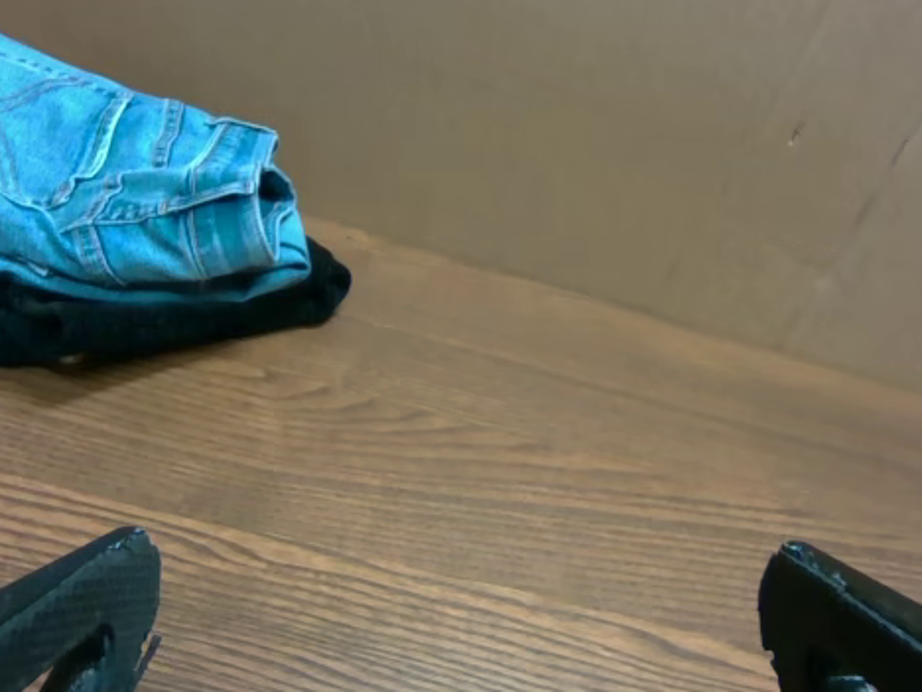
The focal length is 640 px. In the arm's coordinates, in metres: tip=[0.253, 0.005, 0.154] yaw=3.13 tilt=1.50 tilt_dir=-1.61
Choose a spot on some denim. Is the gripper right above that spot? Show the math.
Denim: pixel (50, 160)
Going straight down, the gripper lands: below the picture
Offset right in the picture: about -0.234 m
Offset up in the picture: about 0.324 m
Picture right, in the arm's axes = (cos(yaw), sin(yaw)) = (cos(3.13), sin(3.13)) = (-1.000, 0.012)
Picture up, in the arm's axes = (-sin(yaw), cos(yaw)) = (-0.012, -1.000)
Move = offset right * picture right + offset up * picture up = -0.234 * (-1.000, 0.012) + 0.324 * (-0.012, -1.000) = (0.230, -0.327) m
Goal = tip + move = (0.253, 0.005) + (0.230, -0.327) = (0.483, -0.322) m
Distance to move = sqrt(0.230^2 + (-0.327)^2) = 0.400 m
Lined up (within 0.02 m)? 0.400 >= 0.02, so no
